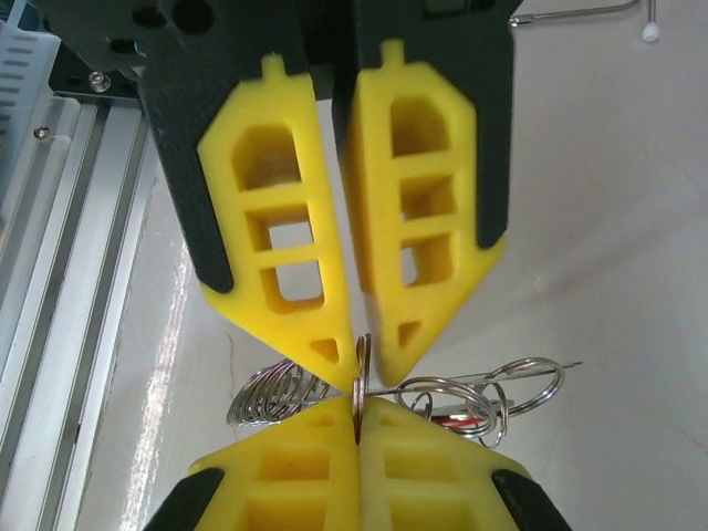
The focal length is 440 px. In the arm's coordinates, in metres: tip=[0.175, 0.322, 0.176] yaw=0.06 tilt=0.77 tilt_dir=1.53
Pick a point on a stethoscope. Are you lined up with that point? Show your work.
Stethoscope: at (649, 33)
Where the gripper would land if it went straight down: (329, 407)
Error right in the image ≈ 0.245 m
Error up in the image ≈ 0.281 m
Image right, in the arm's axes = (cos(yaw), sin(yaw)) = (cos(0.06), sin(0.06)) = (0.998, 0.060)
Image up, in the arm's axes = (-sin(yaw), cos(yaw)) = (-0.060, 0.998)
Move = error right · image right + error up · image up = 0.245 · (0.998, 0.060) + 0.281 · (-0.060, 0.998) = (0.228, 0.295) m
Goal = tip + move = (0.175, 0.322) + (0.228, 0.295) = (0.403, 0.617) m
Distance to move = √(0.228² + 0.295²) = 0.373 m
Lined up (within 0.02 m)? 0.373 ≥ 0.02, so no
